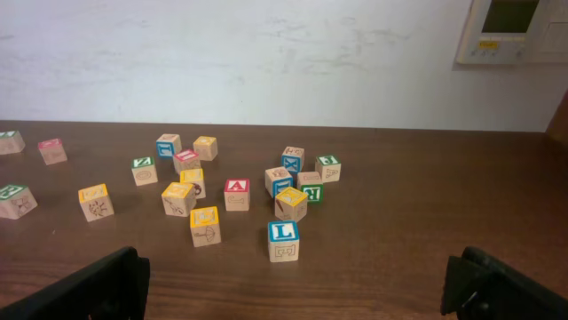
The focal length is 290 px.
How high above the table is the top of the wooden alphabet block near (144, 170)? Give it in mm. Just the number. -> 31
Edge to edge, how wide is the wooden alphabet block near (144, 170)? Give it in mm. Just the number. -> 32
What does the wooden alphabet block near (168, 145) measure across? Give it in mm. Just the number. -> 41
